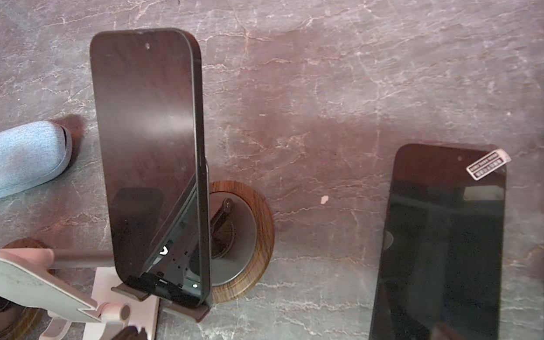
Input: Does point (328, 318) appear closer to the camera than the table at (319, 57) in this picture?
A: Yes
B: No
Output: A
Input: How far is point (425, 123) from me, looking through this camera?
A: 66.9 cm
B: 13.7 cm
C: 23.3 cm
D: 39.5 cm
Output: C
Input: Identify whichever of point (305, 268) and point (319, 112) lies farther from the camera.
A: point (319, 112)
B: point (305, 268)
Output: A
Input: How far is point (319, 112) away from the table at (319, 57)?
A: 10.3 cm
B: 5.8 cm
C: 18.3 cm
D: 32.5 cm
Output: B
Input: Length of the straight line joining point (450, 142) and point (295, 30)?
A: 112.3 cm
B: 61.0 cm
C: 33.2 cm
D: 18.0 cm
Output: D
Input: Length of the straight line joining point (305, 268) and point (411, 155)?
A: 11.3 cm
B: 3.5 cm
C: 6.3 cm
D: 20.2 cm
Output: A
Input: What's the depth of point (295, 30) in this frame?
A: 46.5 cm
B: 30.5 cm
C: 71.0 cm
D: 108.2 cm
Output: B
